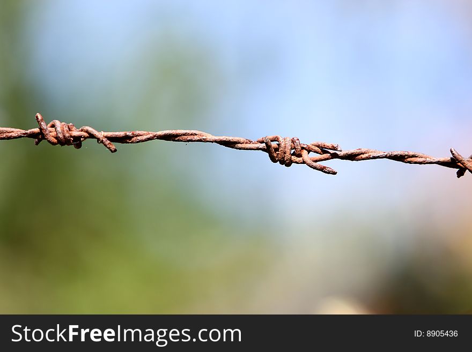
the wire knot @ 68,134 z-depth	0.273 meters.
point 466,167 z-depth	0.279 meters.
point 302,158 z-depth	0.283 meters.
